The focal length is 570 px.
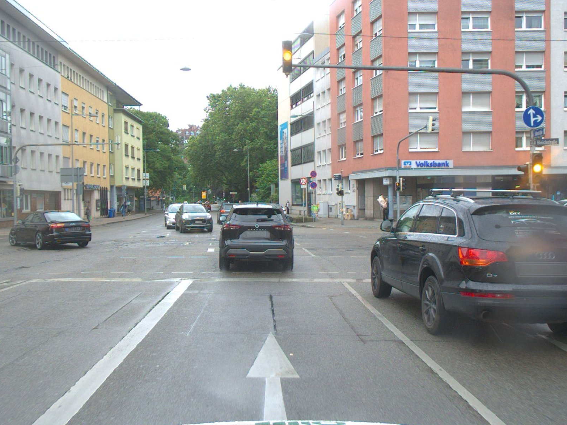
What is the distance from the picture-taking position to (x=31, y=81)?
46341 mm

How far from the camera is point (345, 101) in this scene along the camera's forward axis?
49434 millimetres

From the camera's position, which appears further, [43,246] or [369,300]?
[43,246]

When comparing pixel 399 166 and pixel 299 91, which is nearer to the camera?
pixel 399 166

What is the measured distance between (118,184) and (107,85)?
12009 millimetres

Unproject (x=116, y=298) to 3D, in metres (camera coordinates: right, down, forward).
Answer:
(-2.82, 1.39, 9.64)

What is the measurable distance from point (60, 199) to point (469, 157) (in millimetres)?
35999

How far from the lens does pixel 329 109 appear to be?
54.7 meters

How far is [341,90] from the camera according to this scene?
5165 centimetres

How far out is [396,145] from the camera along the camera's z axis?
137ft

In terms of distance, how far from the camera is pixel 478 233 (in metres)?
6.45

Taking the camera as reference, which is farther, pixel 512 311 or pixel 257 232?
pixel 257 232

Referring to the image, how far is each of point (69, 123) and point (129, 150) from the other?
21387 mm

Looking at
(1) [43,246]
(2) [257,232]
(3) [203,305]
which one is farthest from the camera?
(1) [43,246]

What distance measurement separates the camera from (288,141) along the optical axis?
70799mm

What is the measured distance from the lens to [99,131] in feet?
215

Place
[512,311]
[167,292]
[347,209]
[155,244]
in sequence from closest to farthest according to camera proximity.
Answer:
[512,311] → [167,292] → [155,244] → [347,209]

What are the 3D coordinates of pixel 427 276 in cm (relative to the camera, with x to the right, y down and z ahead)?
(191, 81, 764)

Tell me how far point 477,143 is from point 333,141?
14356 mm

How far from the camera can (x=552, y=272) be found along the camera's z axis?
6165 mm

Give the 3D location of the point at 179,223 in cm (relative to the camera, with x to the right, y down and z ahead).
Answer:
(-596, 61, 3262)

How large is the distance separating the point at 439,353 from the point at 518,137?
132 ft

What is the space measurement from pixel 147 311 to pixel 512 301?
5128 millimetres
